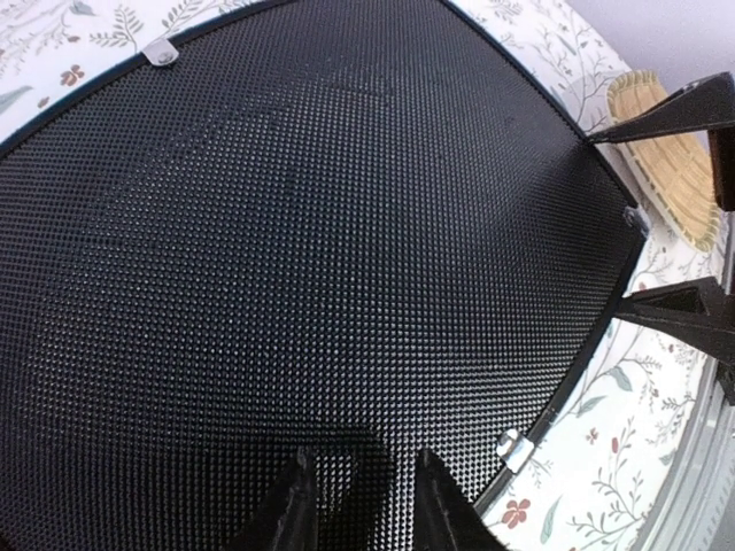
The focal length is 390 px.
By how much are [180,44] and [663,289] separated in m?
0.271

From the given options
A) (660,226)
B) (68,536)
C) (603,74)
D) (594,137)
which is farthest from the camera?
(603,74)

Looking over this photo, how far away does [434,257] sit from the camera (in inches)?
5.09

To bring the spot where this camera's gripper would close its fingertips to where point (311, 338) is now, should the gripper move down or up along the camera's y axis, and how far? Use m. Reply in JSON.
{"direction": "up", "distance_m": 0.032}

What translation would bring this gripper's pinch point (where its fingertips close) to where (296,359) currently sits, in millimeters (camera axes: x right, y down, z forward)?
(-19, -27, 13)

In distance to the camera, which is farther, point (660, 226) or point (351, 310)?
point (660, 226)

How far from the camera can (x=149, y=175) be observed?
11.4 cm

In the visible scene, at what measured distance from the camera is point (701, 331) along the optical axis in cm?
14.0

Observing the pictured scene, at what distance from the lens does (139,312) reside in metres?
0.100

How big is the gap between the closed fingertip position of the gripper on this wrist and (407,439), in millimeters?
18

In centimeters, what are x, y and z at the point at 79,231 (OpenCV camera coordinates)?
(-9.0, -1.2, 10.2)

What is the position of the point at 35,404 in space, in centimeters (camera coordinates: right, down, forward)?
(-9.6, 3.9, 8.2)

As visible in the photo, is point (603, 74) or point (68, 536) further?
point (603, 74)

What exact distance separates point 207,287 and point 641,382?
10.87 inches

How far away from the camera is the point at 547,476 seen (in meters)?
0.181

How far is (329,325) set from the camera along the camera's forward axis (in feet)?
0.369

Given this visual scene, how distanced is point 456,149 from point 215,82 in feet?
0.322

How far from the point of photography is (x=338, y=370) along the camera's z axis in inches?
4.28

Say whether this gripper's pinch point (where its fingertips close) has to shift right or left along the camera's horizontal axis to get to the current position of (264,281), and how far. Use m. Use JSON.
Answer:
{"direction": "left", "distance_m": 0.029}

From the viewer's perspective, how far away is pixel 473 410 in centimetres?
11.5

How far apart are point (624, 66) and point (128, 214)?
0.512 m

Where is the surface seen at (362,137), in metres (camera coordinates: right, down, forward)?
(-0.001, -0.049, 0.138)

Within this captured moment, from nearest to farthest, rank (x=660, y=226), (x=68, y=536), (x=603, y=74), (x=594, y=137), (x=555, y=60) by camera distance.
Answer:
(x=68, y=536) → (x=594, y=137) → (x=660, y=226) → (x=555, y=60) → (x=603, y=74)

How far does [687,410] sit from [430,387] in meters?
0.282

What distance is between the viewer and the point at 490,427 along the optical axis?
0.115 meters

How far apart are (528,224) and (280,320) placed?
0.336ft

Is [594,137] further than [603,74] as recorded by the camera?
No
